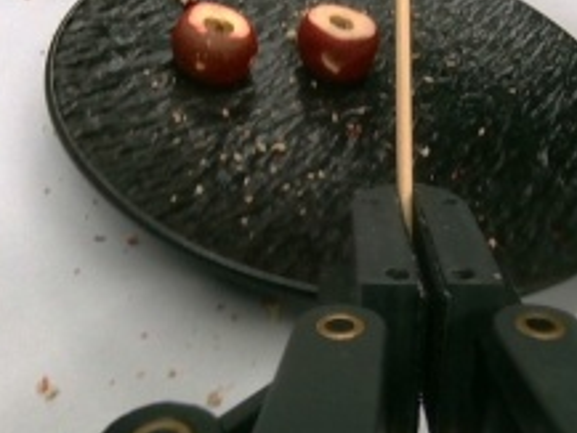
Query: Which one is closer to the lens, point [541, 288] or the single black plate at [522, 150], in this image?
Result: Point [541, 288].
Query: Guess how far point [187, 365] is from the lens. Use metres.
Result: ~0.148 metres.
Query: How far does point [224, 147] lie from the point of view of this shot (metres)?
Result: ~0.186 metres.
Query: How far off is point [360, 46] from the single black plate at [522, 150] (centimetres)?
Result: ~7.0 centimetres.
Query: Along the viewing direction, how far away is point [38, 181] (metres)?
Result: ~0.184 metres.
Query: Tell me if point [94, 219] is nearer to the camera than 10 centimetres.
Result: No.
